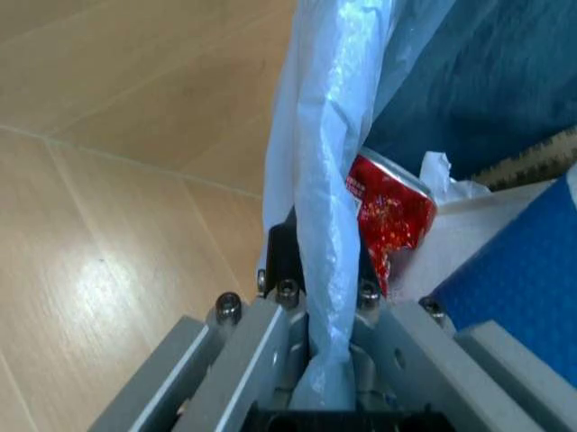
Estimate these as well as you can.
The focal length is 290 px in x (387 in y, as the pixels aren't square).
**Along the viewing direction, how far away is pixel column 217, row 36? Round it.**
Estimated at 57 cm.

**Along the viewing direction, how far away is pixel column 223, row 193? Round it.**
Estimated at 50 cm.

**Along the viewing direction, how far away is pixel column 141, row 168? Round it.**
Estimated at 47 cm.

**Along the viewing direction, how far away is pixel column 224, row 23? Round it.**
Estimated at 58 cm.

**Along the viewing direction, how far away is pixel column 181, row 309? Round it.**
Estimated at 44 cm.

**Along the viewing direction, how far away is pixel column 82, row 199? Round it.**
Estimated at 44 cm.

